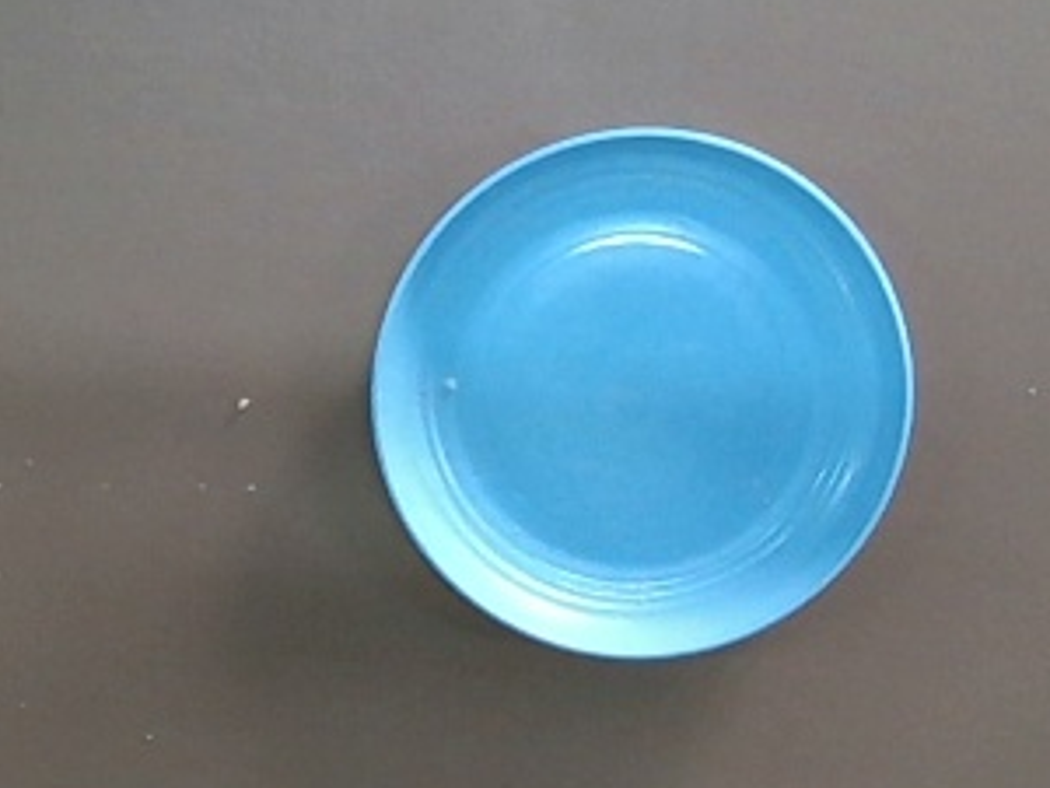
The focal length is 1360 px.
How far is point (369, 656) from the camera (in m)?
0.541
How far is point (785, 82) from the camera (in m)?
0.503
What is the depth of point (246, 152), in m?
0.509
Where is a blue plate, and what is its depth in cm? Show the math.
Pixel: (642, 355)
Edge pixels: (372, 394), (911, 394)
Size in the image = 911 - 372 = 539 px
Physical size ≈ 19.8 cm
Depth = focal length · physical size / size in the image = 1360 · 19.8 / 539 = 50.0 cm
